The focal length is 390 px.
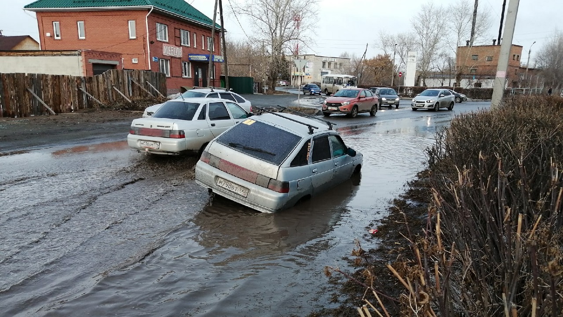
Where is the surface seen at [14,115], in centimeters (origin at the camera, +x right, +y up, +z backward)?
(-1126, 181, -1630)

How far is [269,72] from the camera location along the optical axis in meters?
50.0

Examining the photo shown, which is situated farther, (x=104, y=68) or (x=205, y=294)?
(x=104, y=68)

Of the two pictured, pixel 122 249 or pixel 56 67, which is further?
pixel 56 67

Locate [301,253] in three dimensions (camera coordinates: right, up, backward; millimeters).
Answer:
(259, -1227, -5008)

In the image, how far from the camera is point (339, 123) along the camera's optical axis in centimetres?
1981

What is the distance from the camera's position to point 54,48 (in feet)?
110

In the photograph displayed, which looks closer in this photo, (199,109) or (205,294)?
(205,294)

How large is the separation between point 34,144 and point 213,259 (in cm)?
899

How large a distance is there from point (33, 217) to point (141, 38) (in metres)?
29.9

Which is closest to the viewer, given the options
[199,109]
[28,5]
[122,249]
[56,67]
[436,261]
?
[436,261]

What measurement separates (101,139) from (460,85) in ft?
226

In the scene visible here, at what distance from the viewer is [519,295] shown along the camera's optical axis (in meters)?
2.44

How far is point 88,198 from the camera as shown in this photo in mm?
6383

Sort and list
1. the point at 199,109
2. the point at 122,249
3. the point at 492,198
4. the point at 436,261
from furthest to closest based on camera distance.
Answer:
1. the point at 199,109
2. the point at 122,249
3. the point at 492,198
4. the point at 436,261

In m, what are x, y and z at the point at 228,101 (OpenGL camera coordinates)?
(-1.46, 1.59, -10.73)

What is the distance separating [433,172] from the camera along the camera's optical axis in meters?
5.88

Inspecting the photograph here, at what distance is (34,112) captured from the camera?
1719cm

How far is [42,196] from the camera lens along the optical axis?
6344 mm

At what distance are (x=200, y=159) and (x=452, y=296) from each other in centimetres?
473

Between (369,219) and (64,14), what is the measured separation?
3546 cm

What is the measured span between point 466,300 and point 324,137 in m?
4.93

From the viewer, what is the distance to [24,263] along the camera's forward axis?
13.9 ft
